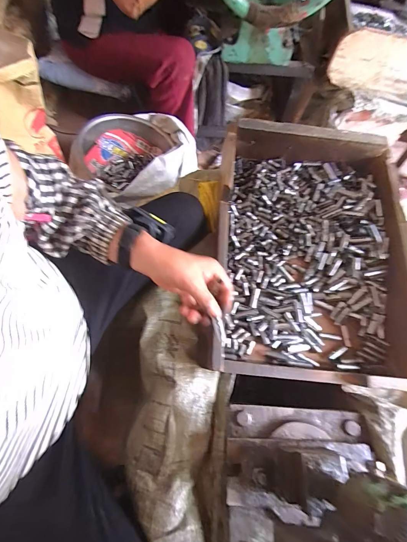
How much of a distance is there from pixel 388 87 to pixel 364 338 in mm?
791

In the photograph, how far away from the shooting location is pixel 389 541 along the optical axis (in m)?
0.219

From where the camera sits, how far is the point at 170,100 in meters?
0.869

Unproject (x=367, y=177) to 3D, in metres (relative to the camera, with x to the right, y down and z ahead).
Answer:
(0.342, -0.198, 0.584)

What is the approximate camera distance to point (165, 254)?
0.370 meters

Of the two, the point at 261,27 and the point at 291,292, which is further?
the point at 261,27

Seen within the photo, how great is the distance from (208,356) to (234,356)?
0.045 metres

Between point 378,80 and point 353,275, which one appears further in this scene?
point 378,80

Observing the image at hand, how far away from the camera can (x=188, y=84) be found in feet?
2.686

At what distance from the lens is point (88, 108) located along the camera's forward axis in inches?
41.13

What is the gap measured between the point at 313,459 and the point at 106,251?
37.7cm

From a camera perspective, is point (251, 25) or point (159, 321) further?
point (251, 25)

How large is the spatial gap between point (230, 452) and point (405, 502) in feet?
0.745

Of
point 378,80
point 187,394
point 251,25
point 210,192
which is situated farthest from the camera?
point 378,80

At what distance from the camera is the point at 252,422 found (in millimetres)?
438

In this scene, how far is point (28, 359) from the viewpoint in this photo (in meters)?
0.286

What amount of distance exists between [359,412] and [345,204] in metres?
0.367

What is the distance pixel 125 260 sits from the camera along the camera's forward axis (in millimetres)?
395

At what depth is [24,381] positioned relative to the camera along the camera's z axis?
0.287 meters

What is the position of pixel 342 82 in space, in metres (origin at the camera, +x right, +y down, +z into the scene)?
(0.431, -0.589, 0.846)

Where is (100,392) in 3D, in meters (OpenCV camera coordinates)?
(-0.288, 0.334, 0.793)

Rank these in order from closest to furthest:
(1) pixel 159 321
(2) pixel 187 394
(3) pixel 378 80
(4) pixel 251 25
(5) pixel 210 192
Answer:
(2) pixel 187 394 < (1) pixel 159 321 < (5) pixel 210 192 < (4) pixel 251 25 < (3) pixel 378 80

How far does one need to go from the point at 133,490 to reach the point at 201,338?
0.238 meters
